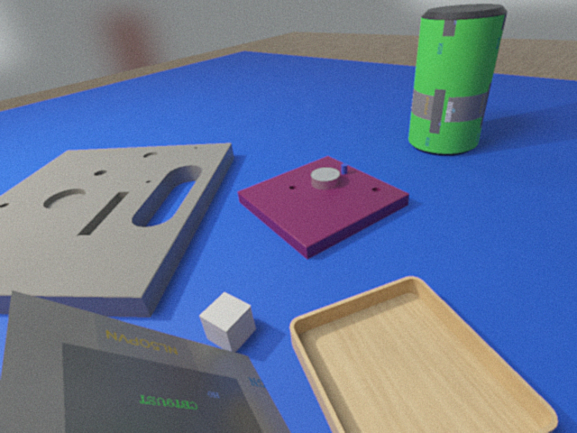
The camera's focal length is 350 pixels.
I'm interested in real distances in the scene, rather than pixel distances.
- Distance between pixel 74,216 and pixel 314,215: 188 millimetres
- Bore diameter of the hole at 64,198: 33 millimetres
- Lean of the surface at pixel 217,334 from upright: 0°
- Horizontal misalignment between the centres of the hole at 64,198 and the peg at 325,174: 224 millimetres
